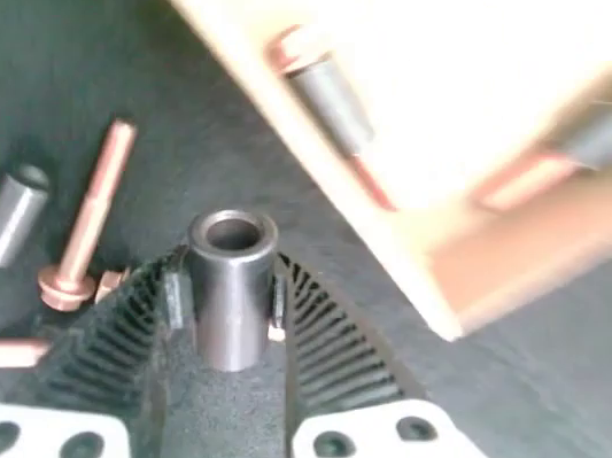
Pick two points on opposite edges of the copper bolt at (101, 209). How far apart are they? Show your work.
True size: about 6.5 cm
Opposite edges: (54, 308), (129, 153)
Apparent size = sqrt((129 - 54)^2 + (308 - 153)^2) = 172 px
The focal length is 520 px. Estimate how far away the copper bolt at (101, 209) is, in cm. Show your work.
Depth = focal length * true size / apparent size = 520 * 6.5 / 172 = 19.7 cm
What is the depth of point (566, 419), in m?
0.254
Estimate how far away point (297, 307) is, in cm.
11.0
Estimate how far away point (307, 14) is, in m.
0.172
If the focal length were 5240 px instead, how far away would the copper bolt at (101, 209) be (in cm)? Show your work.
Depth = focal length * true size / apparent size = 5240 * 6.5 / 172 = 198.0 cm
